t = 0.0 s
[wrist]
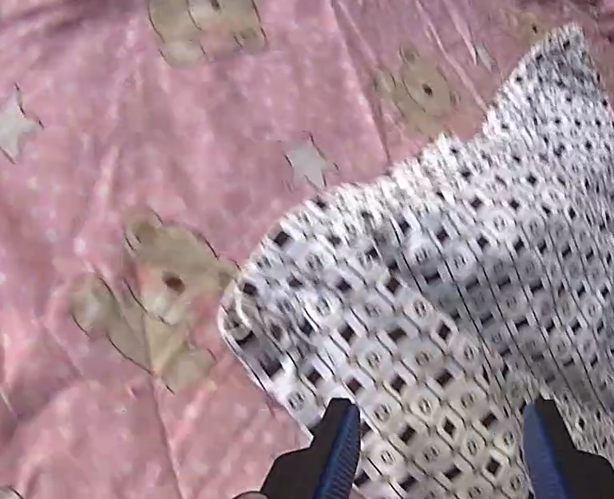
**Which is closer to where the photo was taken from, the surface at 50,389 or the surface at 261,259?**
The surface at 50,389

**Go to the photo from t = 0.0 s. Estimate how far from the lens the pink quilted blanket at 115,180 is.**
6.6 inches

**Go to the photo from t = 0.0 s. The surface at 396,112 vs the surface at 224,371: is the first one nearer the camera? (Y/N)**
N

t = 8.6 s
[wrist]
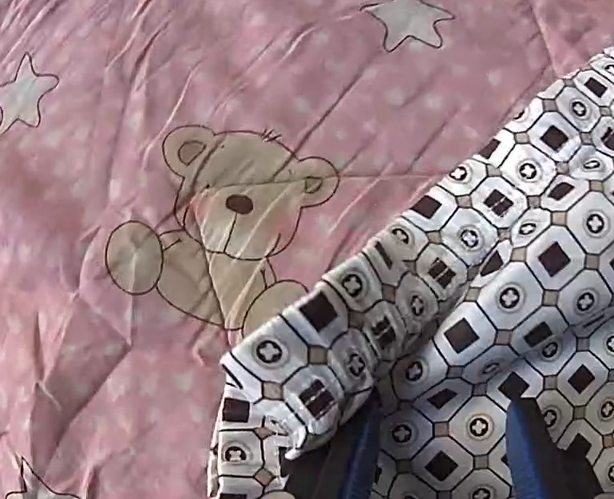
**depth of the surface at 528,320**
4.2 inches

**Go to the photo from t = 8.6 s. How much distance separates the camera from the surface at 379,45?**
5.5 inches

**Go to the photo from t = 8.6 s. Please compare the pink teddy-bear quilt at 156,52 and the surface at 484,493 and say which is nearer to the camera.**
The surface at 484,493

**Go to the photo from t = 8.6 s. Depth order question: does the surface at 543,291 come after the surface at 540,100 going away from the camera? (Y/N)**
N

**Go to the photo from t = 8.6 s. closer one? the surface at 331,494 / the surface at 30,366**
The surface at 331,494

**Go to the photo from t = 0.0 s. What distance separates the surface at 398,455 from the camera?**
7.1 inches

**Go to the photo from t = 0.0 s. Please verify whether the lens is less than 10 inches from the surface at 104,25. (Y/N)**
Y

